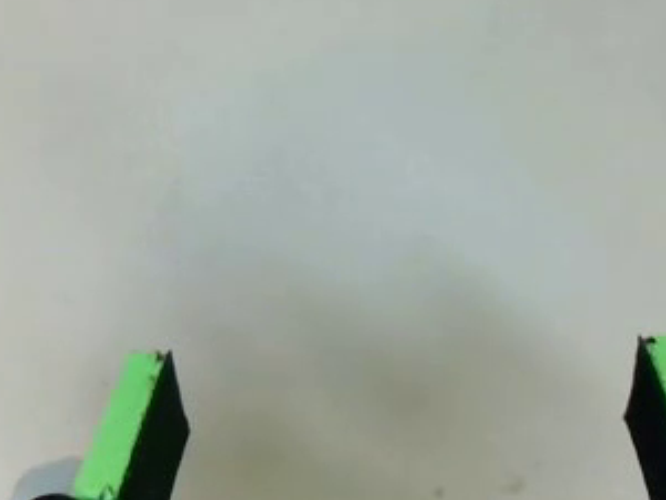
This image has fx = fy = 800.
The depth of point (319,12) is 24.6 cm.
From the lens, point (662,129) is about 25.7 cm away.
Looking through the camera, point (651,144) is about 25.7 cm away.
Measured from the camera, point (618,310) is 25.7 cm away.
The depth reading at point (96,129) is 24.1 cm.
